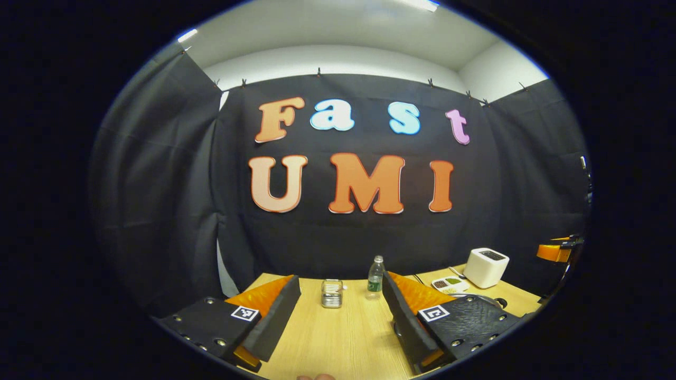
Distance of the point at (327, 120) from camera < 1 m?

Yep

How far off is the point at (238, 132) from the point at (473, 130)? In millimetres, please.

Just about 1399 mm.

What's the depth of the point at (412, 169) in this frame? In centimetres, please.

It's about 75.3 cm away.

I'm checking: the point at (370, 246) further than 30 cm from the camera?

Yep

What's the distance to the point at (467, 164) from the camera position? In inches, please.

Somewhere near 29.2 in.

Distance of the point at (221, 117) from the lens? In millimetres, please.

Somewhere near 746 mm.

